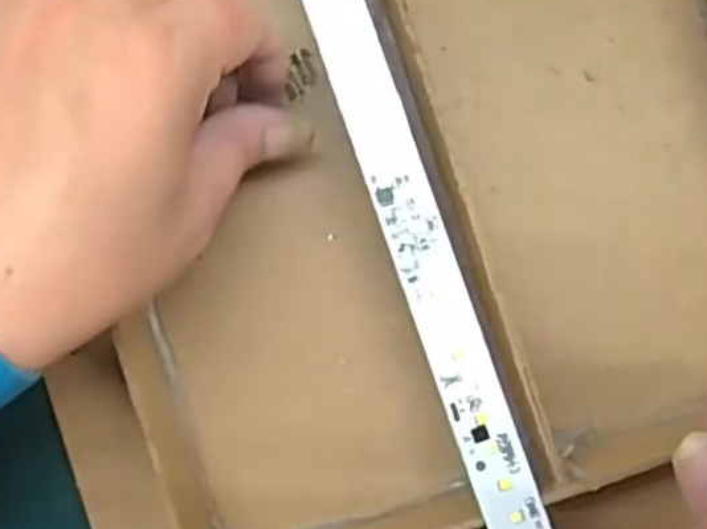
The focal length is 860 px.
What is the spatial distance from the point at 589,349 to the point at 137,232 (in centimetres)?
15.7

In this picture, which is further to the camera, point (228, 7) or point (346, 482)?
point (346, 482)

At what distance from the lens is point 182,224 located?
22.3 centimetres

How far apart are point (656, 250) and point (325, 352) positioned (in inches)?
4.62

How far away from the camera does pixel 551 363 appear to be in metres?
0.286

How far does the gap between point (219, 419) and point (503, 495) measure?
9.7 cm

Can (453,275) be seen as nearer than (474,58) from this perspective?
Yes

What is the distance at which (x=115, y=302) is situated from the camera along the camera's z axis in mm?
210

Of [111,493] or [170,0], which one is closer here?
[170,0]

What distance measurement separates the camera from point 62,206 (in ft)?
0.637

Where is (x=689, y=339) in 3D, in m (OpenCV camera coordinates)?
(0.112, 0.025, 0.284)

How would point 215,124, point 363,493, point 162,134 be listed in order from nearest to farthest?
1. point 162,134
2. point 215,124
3. point 363,493

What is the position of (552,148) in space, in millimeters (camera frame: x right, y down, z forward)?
(68, -39, 293)

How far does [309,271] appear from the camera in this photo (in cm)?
28.9

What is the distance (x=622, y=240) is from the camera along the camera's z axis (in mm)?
290

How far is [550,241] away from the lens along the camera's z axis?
0.289 m

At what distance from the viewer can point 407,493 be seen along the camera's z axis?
285 millimetres

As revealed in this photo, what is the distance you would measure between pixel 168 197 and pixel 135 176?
0.013 metres

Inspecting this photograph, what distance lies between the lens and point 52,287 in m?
0.197

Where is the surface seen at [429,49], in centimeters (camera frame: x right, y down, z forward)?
(2.6, -7.2, 29.1)

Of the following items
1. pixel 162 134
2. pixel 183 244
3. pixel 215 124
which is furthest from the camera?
pixel 215 124

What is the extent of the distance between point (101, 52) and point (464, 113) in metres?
0.134

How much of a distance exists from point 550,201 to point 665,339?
0.060m
